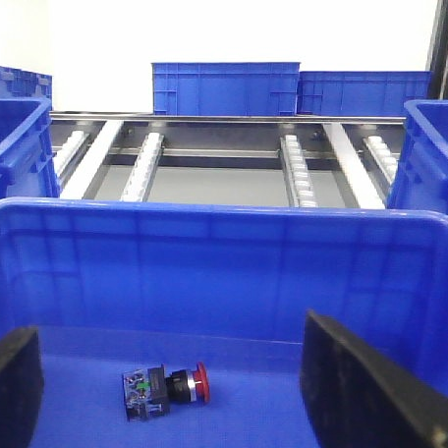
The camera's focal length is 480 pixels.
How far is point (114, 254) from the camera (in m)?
0.47
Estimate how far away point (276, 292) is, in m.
0.47
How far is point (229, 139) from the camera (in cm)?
104.7
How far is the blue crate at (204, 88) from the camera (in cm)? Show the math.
True span ≈ 39.1 cm
Edges: (153, 89), (296, 89)
Span in pixels = 296 − 153 = 143 px
Distance = focal length × true span ÷ span in pixels = 480 × 39.1 ÷ 143 = 131.2 cm
